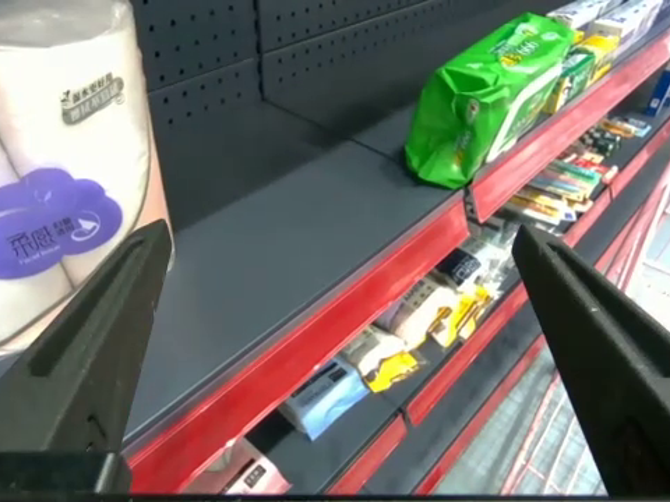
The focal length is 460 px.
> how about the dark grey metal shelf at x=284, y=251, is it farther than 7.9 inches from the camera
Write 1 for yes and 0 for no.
1
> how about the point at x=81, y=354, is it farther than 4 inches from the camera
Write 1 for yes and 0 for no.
0
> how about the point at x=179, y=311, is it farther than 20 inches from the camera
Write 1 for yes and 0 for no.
0
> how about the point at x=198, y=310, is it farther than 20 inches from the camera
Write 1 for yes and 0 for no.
0
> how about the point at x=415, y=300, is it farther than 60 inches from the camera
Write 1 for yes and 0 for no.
0
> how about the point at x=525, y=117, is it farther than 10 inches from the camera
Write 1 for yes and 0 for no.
1
